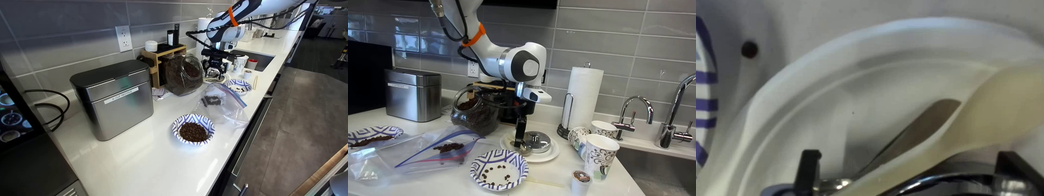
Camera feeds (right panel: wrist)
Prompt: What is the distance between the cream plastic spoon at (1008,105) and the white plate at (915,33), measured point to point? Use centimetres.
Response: 5.6cm

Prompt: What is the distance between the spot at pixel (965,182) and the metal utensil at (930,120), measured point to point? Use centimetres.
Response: 3.4cm

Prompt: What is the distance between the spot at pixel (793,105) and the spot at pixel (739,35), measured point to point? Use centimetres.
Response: 4.3cm

